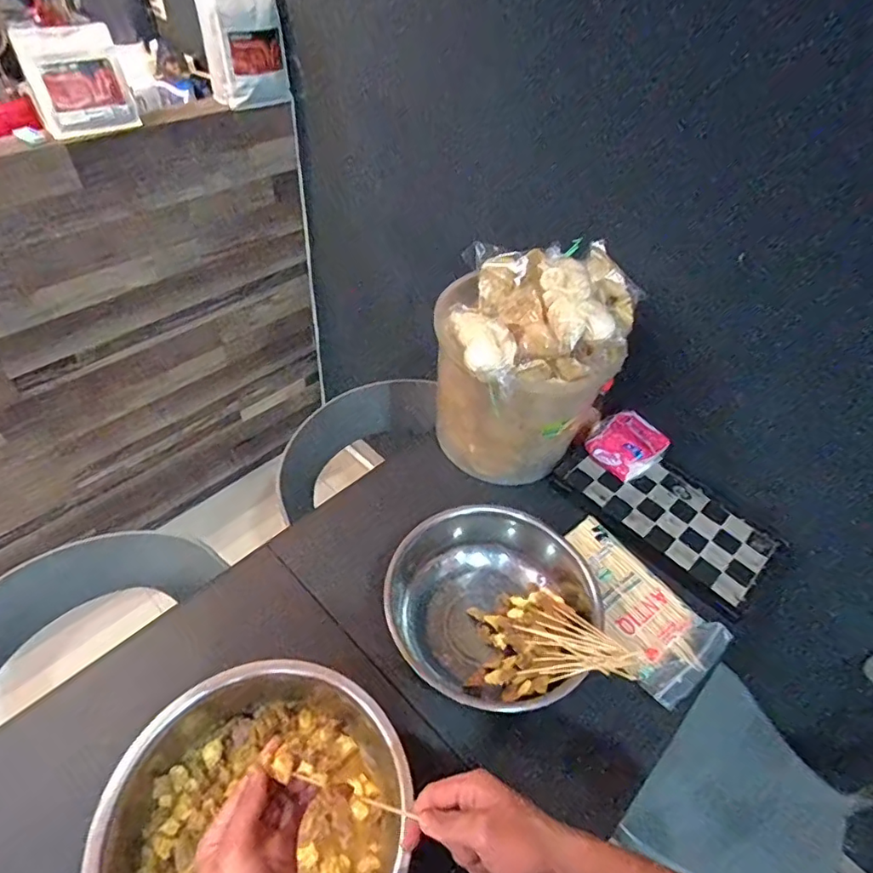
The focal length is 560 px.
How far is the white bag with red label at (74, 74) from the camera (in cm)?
98.8
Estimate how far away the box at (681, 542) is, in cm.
92.8
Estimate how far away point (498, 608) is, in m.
0.705
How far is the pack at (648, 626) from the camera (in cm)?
81.9
